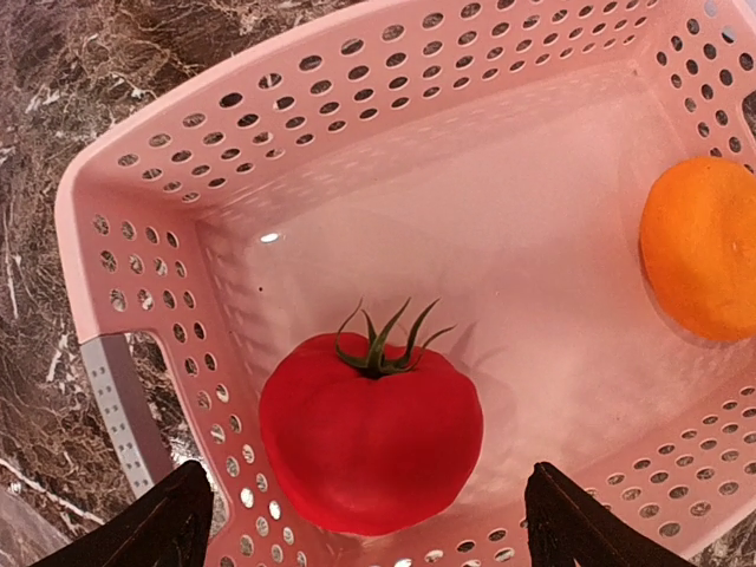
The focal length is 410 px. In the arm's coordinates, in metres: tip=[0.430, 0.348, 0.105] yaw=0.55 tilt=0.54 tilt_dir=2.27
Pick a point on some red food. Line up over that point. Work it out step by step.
Red food: at (371, 424)
Where the gripper would land: (374, 466)
Gap right in the picture ≈ -0.002 m
Gap up in the picture ≈ 0.013 m
Picture right, in the arm's axes = (cos(yaw), sin(yaw)) = (cos(0.55), sin(0.55)) = (0.853, 0.523)
Picture up, in the arm's axes = (-sin(yaw), cos(yaw)) = (-0.523, 0.853)
Move = gap right · picture right + gap up · picture up = -0.002 · (0.853, 0.523) + 0.013 · (-0.523, 0.853) = (-0.009, 0.010) m
Goal = tip + move = (0.430, 0.348) + (-0.009, 0.010) = (0.421, 0.358) m
Length of the move = √((-0.009)² + 0.010²) = 0.013 m
Lined up already (within 0.02 m)? 0.013 < 0.02, so yes
